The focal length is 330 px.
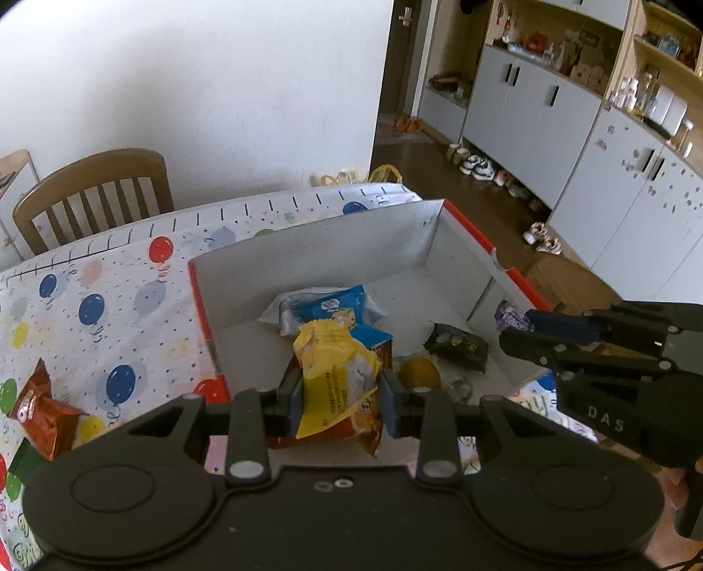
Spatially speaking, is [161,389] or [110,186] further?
[110,186]

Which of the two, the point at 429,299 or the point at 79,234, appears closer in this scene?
the point at 429,299

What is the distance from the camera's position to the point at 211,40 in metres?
0.656

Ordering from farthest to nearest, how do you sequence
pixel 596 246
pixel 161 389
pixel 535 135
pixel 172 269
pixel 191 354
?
1. pixel 535 135
2. pixel 596 246
3. pixel 172 269
4. pixel 191 354
5. pixel 161 389

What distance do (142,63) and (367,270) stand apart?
918mm

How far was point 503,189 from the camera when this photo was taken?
1.986 metres

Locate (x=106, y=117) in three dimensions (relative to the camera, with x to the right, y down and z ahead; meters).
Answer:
(-0.727, -0.553, 0.677)

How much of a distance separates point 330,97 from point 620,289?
1649mm

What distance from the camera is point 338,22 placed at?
0.741 metres

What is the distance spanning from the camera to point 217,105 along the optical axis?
32.70 inches

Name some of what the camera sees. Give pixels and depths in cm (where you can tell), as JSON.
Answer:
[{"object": "orange chip bag", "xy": [42, 415]}, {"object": "yellow foil packet", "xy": [335, 377], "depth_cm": 13.2}, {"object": "balloon-print counter", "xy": [101, 299], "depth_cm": 33.2}]

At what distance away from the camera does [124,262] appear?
37.1 cm

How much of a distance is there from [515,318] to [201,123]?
3.406 ft

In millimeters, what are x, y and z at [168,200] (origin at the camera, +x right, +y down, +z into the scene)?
(-401, -225, 639)

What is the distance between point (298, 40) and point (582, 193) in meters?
1.561

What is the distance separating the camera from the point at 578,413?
0.348ft

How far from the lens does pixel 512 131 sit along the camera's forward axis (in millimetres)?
1676

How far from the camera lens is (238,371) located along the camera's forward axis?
0.977 ft
